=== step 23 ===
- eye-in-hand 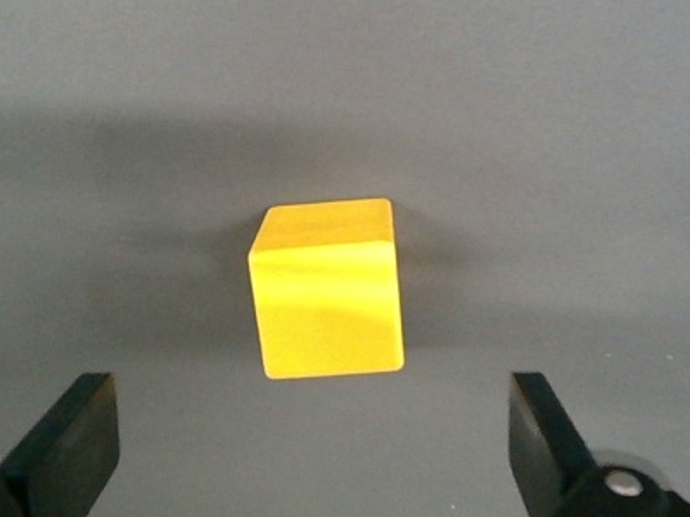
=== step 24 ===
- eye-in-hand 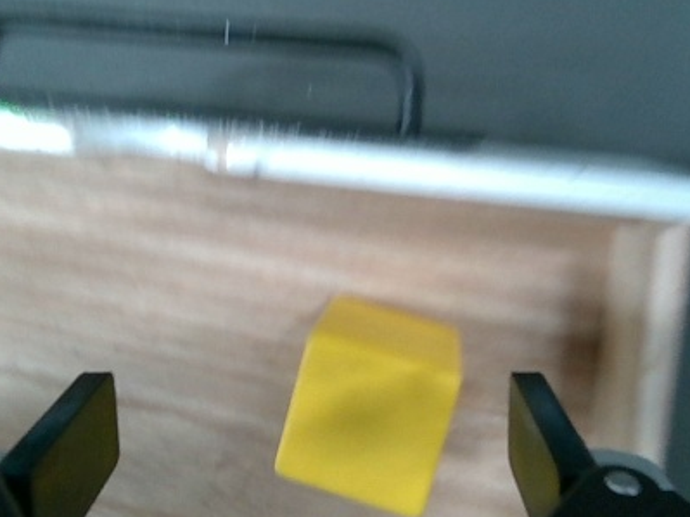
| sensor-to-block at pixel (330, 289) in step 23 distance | 227 millimetres |
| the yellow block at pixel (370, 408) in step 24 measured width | 48 millimetres |
